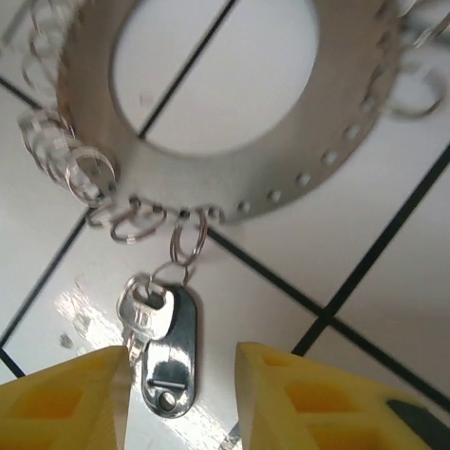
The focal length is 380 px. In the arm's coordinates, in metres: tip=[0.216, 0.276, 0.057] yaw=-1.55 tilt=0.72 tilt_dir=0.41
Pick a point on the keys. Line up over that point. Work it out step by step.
Keys: pixel (162, 341)
Where the gripper would land: (222, 342)
Error right in the picture: about -0.024 m
Error up in the picture: about -0.001 m
Picture right, in the arm's axes = (cos(yaw), sin(yaw)) = (cos(-1.55), sin(-1.55)) = (0.021, -1.000)
Picture up, in the arm's axes = (-sin(yaw), cos(yaw)) = (1.000, 0.021)
Move = error right * picture right + error up * picture up = -0.024 * (0.021, -1.000) + (-0.001) * (1.000, 0.021) = (-0.002, 0.024) m
New position = tip + move = (0.216, 0.276) + (-0.002, 0.024) = (0.214, 0.300) m
Distance to move = sqrt((-0.002)^2 + 0.024^2) = 0.024 m
Lined up before moving (within 0.02 m)? 0.024 >= 0.02, so no
